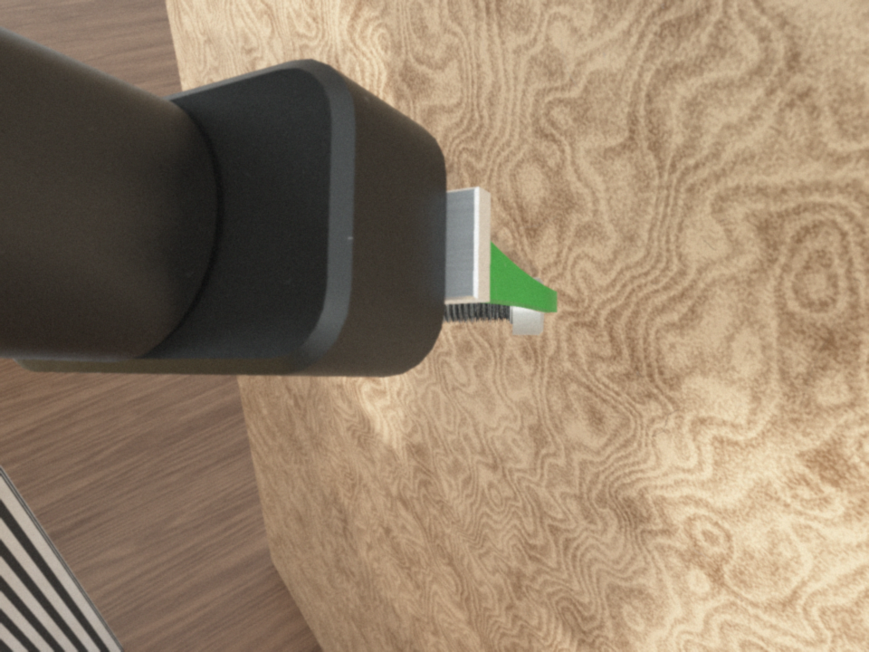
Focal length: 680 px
[INFO] camera range gap point (x=586, y=358) over point (x=527, y=321): 0.060 meters.
[INFO] estimated depth of point (x=218, y=61): 0.490 meters.
[INFO] farther from camera (point (x=447, y=313) vs point (x=135, y=104)): Point (x=447, y=313).
[INFO] sensor-to-point (x=295, y=233) distance: 0.097 meters.
[INFO] point (x=418, y=307) depth: 0.110 meters.
[INFO] point (x=586, y=358) ↔ point (x=527, y=321) distance: 0.070 meters.
[INFO] range point (x=218, y=61) to point (x=135, y=104): 0.443 meters.
